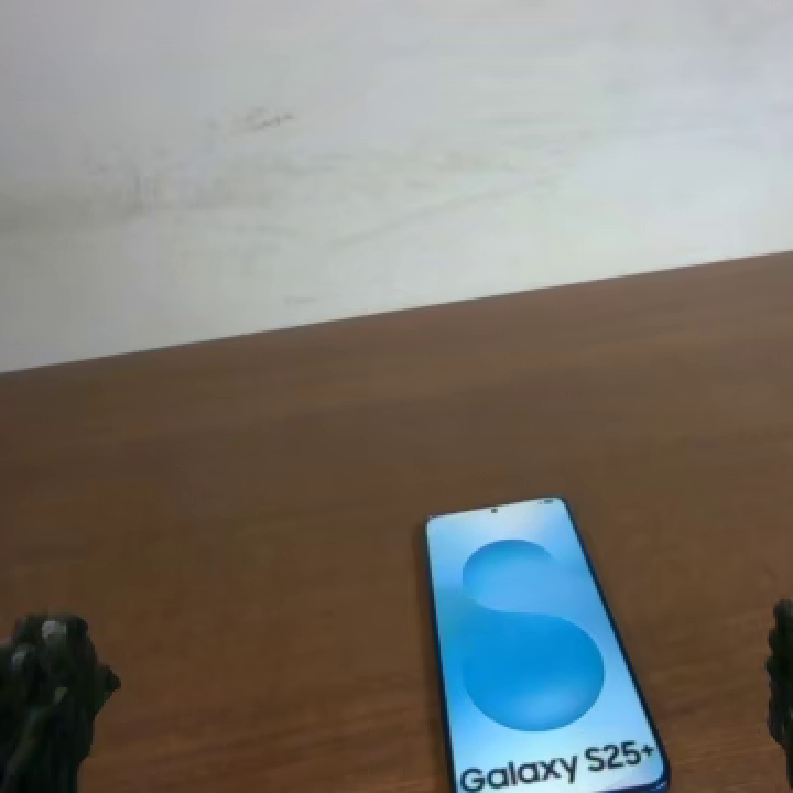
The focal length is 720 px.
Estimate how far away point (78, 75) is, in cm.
52.2
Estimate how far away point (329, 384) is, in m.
0.533
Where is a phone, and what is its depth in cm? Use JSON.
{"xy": [549, 725], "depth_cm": 26.7}
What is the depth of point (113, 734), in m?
0.294
